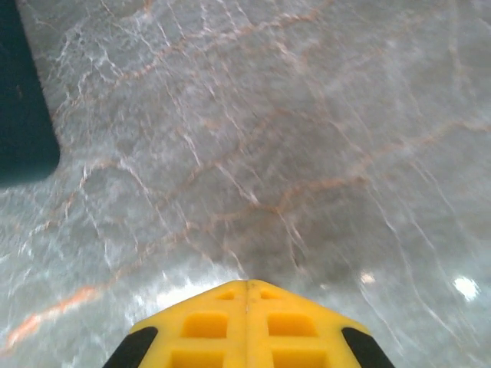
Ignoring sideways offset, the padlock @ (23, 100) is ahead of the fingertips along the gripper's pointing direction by 3.3 cm.
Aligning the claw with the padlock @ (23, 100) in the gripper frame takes 7.6 cm left and 5.3 cm up.
